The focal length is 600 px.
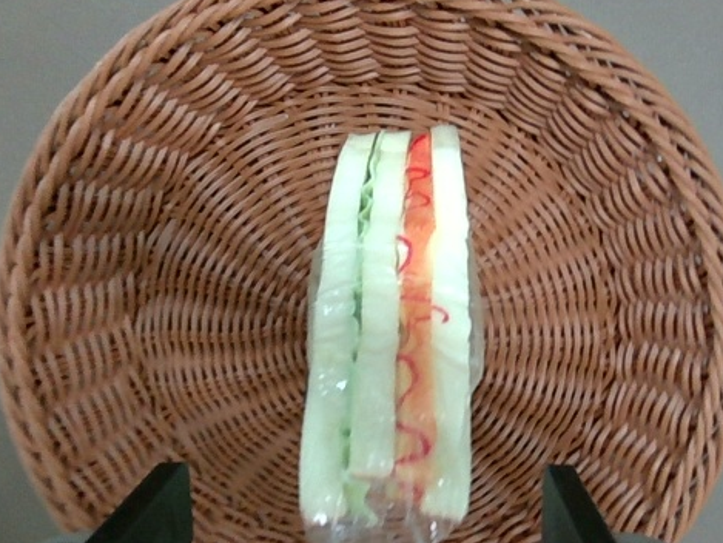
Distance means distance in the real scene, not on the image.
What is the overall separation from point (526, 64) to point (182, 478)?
182 millimetres

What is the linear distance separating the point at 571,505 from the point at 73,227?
8.39 inches

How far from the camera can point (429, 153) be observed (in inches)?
8.51

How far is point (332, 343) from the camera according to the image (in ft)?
0.597

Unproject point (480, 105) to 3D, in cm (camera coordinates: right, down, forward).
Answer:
(5.1, -7.1, 25.4)

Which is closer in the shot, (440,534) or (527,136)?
(440,534)

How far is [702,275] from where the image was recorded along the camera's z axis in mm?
216

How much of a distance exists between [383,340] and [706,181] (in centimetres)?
13.3

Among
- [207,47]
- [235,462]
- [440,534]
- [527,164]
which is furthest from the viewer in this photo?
[235,462]

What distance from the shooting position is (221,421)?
283mm

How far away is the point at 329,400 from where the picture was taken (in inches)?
6.76

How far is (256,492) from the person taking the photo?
11.31 inches

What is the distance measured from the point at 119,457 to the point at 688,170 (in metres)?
0.261

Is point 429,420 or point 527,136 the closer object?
point 429,420

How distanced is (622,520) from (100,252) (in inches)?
9.66

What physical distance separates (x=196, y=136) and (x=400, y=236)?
113 mm

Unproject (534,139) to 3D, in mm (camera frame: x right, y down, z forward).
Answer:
(76, -58, 259)

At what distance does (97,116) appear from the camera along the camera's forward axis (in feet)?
0.748

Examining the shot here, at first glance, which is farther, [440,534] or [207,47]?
[207,47]

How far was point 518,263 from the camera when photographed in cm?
25.6

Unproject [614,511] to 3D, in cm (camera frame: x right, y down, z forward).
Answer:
(10.7, 10.2, 24.2)

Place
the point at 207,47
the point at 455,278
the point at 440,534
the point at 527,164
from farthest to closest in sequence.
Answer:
1. the point at 527,164
2. the point at 207,47
3. the point at 455,278
4. the point at 440,534

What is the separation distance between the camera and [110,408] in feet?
0.893
